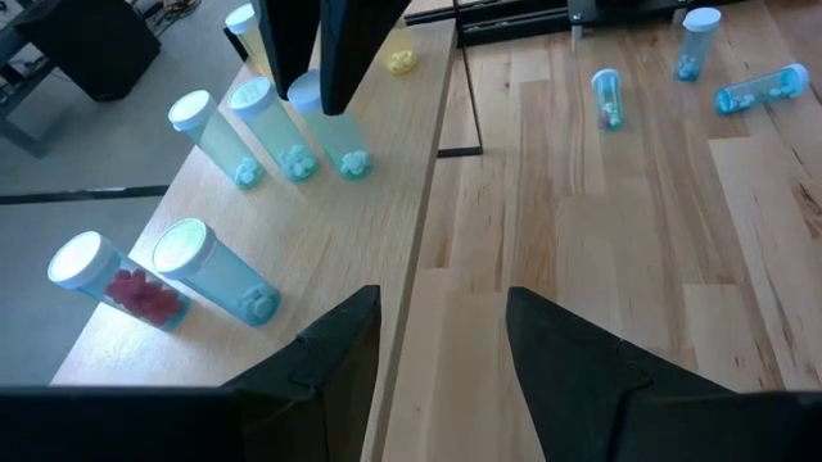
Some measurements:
Query: Could you estimate how far the white cap at 81,261 is from the camera (cm)? Answer in JSON.
Result: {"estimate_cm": 18.2}
Query: Tell me whether the jaws would still fall short of the blue bottle at 193,258 once pushed 3 cm along their axis. Answer in JSON.
Result: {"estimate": true}
Query: Would the gripper have to move left or right to meet the blue bottle at 193,258? Answer in JSON.
Result: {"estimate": "left"}
Query: Quick one: lateral offset from the jaws to the white cap at 81,261 (cm)? Answer in JSON. Positive means left.
Result: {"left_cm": 15.7}
